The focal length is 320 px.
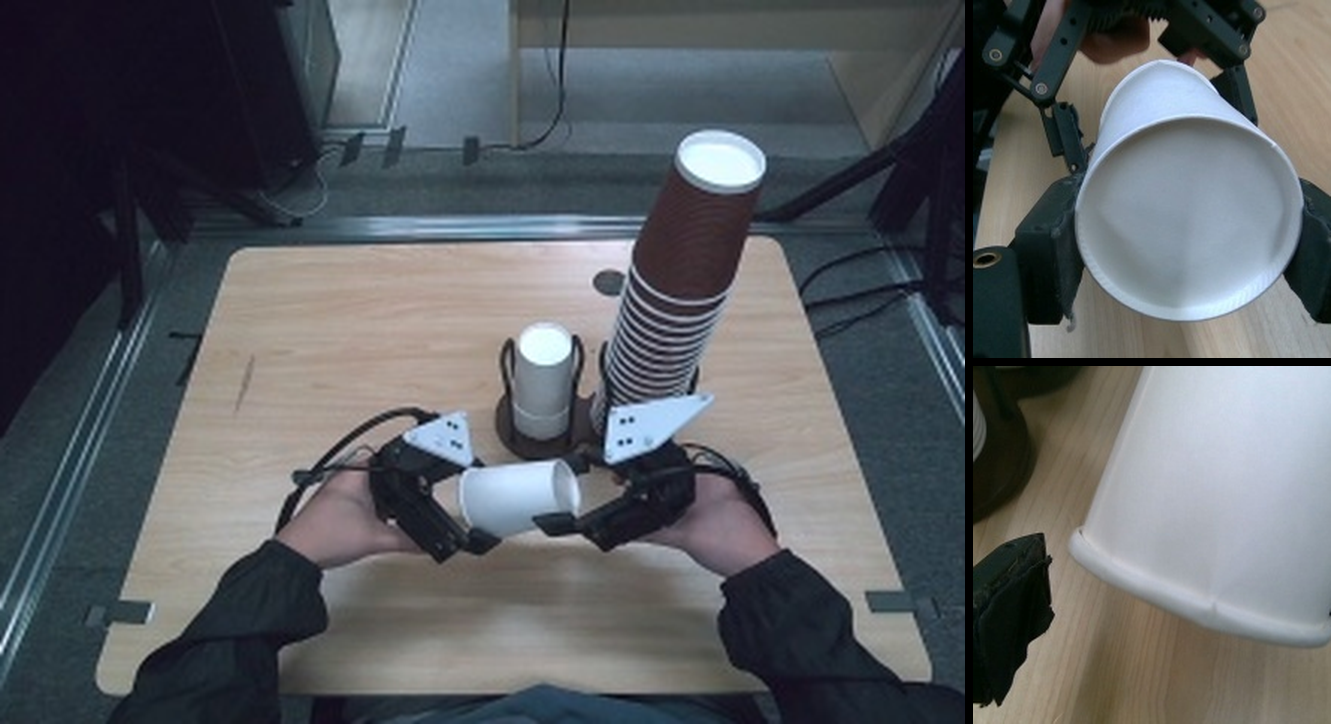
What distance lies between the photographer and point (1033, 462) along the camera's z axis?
0.632 feet

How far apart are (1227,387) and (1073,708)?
0.473 feet

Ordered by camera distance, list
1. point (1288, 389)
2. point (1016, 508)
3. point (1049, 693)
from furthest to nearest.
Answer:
point (1016, 508)
point (1049, 693)
point (1288, 389)

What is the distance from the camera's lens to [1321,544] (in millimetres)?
67

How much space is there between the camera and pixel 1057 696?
0.486 feet

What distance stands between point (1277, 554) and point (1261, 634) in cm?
1.7

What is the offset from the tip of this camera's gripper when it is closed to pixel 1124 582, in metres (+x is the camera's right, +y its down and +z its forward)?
(-0.016, 0.006, -0.043)

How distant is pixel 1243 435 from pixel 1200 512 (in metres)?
0.017

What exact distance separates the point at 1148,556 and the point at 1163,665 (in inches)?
4.23

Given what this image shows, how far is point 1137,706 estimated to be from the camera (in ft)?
0.495

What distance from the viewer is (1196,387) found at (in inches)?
2.51

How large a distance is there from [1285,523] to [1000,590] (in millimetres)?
62

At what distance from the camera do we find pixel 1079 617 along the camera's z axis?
16.3 centimetres

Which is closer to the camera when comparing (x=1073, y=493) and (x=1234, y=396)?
(x=1234, y=396)

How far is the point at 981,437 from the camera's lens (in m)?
0.175

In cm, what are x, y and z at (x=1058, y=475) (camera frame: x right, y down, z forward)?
(-5.5, -4.1, 19.1)

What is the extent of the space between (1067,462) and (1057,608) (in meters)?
0.088

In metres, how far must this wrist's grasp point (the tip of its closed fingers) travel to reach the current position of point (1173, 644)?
0.071

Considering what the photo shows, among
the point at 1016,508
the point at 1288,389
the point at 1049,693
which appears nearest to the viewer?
the point at 1288,389

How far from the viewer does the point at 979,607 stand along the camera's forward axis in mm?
64

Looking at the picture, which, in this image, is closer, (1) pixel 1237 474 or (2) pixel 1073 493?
(1) pixel 1237 474

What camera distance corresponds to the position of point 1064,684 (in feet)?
0.493

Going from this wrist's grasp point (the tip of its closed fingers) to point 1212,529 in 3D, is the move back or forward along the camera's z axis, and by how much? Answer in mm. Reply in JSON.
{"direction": "back", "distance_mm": 46}

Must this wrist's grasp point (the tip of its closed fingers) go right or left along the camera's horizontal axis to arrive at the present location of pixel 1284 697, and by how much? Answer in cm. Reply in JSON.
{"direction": "right", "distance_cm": 5.6}

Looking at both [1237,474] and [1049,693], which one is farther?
[1049,693]

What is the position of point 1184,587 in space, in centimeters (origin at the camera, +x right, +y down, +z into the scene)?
(0.7, 0.9, 6.7)

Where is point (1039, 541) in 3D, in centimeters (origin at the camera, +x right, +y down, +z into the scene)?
(-3.1, -0.1, 9.0)
